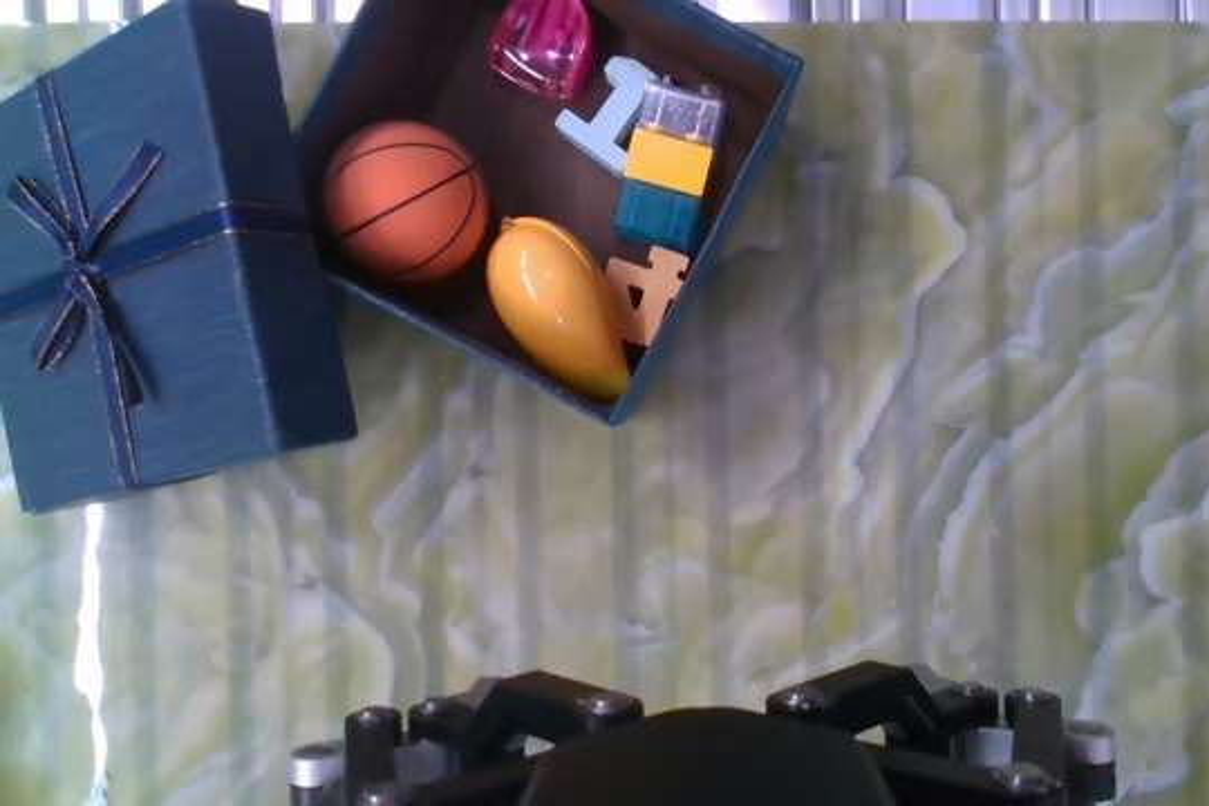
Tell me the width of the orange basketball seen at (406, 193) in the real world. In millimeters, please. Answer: 57 mm.
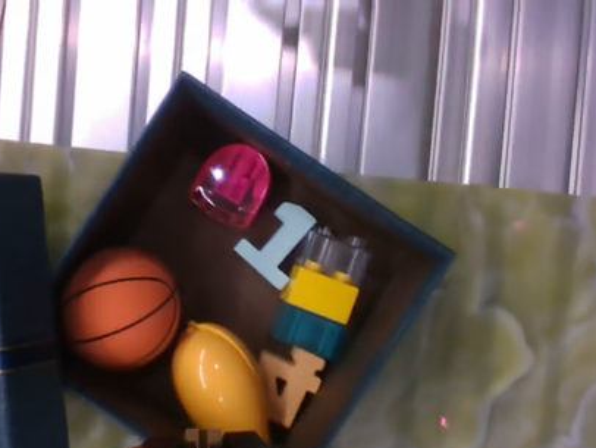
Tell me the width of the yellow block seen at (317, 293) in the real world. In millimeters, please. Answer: 19 mm.
